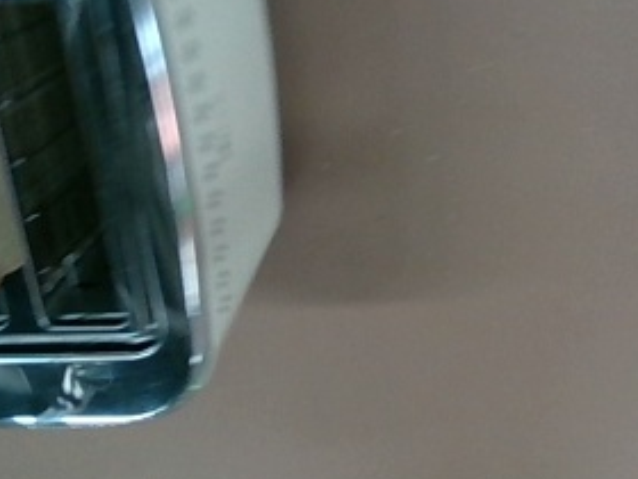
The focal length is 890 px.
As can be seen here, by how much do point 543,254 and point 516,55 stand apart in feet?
0.426

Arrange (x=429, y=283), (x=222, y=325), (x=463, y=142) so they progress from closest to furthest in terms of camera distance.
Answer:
(x=222, y=325)
(x=463, y=142)
(x=429, y=283)

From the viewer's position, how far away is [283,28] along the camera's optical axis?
20.02 inches

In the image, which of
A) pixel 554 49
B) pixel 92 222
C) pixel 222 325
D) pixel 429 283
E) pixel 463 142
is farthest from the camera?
pixel 429 283

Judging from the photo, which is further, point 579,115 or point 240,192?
point 579,115

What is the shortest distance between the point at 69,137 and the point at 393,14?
20.3 cm

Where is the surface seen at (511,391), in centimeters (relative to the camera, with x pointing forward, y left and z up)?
(59.5, -13.2, -10.3)

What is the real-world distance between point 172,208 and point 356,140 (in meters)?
0.191

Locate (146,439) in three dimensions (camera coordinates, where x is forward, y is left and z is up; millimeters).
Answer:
(658, 118, -140)

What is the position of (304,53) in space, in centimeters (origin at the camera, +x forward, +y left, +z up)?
(51.3, 0.8, 10.8)

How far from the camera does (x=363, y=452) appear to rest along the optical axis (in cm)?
63.6

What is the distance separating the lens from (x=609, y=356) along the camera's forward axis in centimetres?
57.1

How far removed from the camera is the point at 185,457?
25.99 inches

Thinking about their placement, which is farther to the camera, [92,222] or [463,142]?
[463,142]

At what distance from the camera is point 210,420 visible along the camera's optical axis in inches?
25.29

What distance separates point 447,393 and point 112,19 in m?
0.366

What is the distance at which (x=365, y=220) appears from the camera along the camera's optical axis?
1.819 ft

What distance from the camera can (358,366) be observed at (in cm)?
60.4

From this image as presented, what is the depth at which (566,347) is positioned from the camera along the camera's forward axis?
573mm

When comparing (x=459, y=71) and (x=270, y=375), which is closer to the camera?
(x=459, y=71)

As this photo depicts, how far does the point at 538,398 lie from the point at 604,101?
21.3 centimetres

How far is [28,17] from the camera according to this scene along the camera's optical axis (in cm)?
34.3

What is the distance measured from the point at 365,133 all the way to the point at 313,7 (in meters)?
0.080
